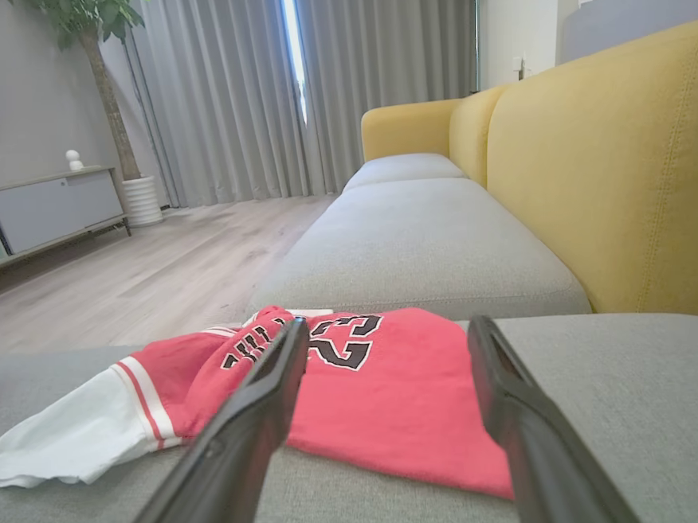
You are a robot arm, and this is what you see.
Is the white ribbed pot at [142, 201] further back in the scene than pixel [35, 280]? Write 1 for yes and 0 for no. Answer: 1
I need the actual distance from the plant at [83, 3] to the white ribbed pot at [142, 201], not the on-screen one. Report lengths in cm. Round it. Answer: Close to 132 cm.
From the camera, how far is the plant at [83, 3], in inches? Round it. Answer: The plant at [83, 3] sits about 111 in away.
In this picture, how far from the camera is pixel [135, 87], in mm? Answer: Roughly 3630 mm.
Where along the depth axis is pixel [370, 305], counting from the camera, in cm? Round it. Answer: Maybe 59 cm.
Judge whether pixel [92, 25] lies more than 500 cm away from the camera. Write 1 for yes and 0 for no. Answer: 0
